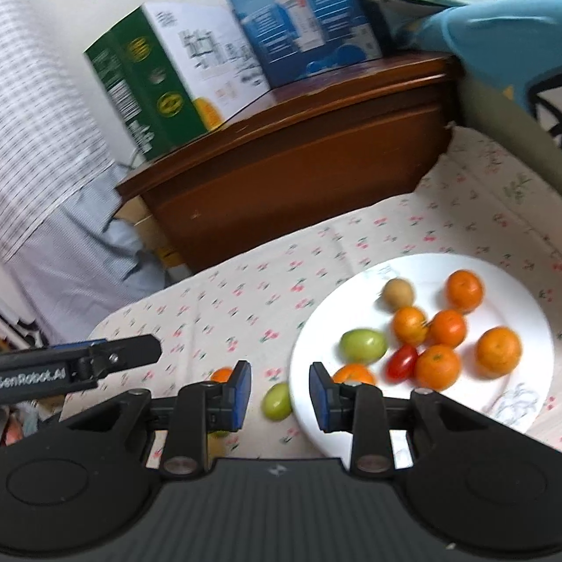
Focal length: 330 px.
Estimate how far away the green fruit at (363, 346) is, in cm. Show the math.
True size ≈ 3.6 cm
Edges: (339, 346), (387, 346)
Size in pixels = 387 - 339 = 48 px
Distance = focal length * true size / size in pixels = 330 * 3.6 / 48 = 24.8 cm
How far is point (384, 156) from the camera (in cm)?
37.2
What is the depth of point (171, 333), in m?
0.386
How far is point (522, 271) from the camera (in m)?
0.230
